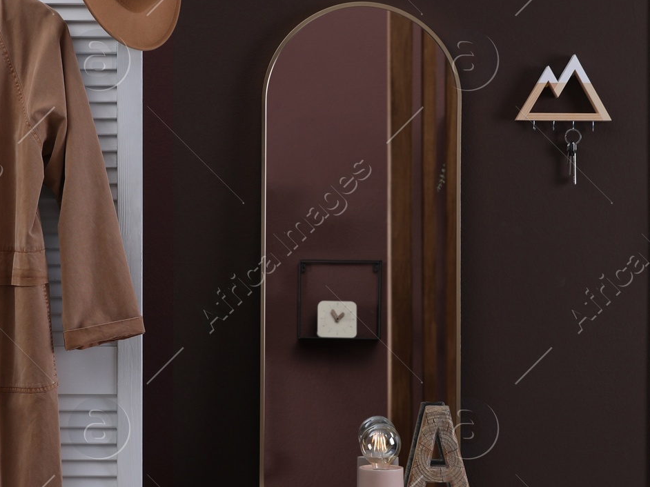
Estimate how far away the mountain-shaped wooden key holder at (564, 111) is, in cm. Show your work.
Endpoints: (574, 54), (574, 184)
Real span ≈ 29.1 cm
Span in the image = 184 - 54 = 130 px
Focal length ≈ 1150 px
Depth = focal length × real span / span in the image = 1150 × 29.1 / 130 = 257.4 cm
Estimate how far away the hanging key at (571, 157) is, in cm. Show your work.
Endpoints: (576, 124), (569, 178)
Real span ≈ 12.4 cm
Span in the image = √((576 - 569)² + (178 - 124)²) = 54 px
Depth = focal length × real span / span in the image = 1150 × 12.4 / 54 = 264.1 cm
